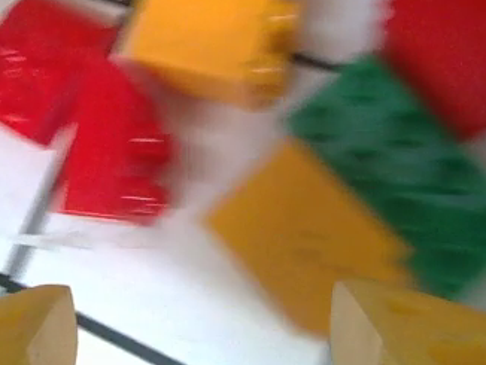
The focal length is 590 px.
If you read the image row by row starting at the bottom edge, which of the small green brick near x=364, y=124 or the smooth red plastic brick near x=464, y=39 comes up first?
the small green brick

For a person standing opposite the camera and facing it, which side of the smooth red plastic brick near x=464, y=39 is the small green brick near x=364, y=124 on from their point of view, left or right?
right

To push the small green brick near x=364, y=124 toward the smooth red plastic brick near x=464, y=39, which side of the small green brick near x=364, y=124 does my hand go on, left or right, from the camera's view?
left

